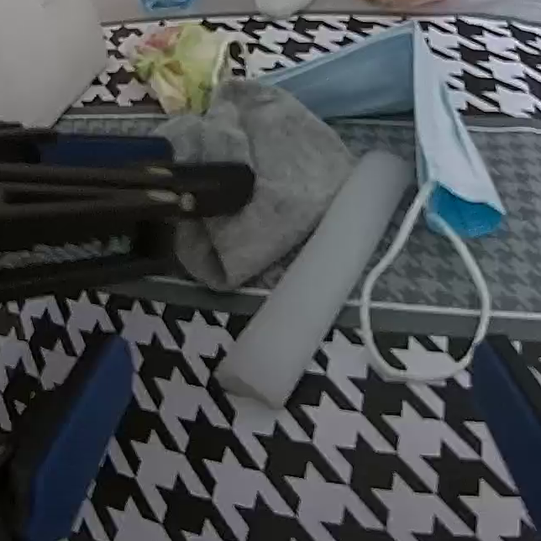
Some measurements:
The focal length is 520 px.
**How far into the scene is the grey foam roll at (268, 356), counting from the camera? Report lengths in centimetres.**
Roughly 14.7 cm from the viewpoint.

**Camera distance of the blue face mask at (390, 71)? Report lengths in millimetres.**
Maybe 225 mm.

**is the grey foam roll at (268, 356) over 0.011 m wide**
Yes.

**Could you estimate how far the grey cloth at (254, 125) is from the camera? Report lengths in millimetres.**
The depth is 206 mm.

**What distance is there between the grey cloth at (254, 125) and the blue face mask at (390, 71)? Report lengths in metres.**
Estimated: 0.068 m.

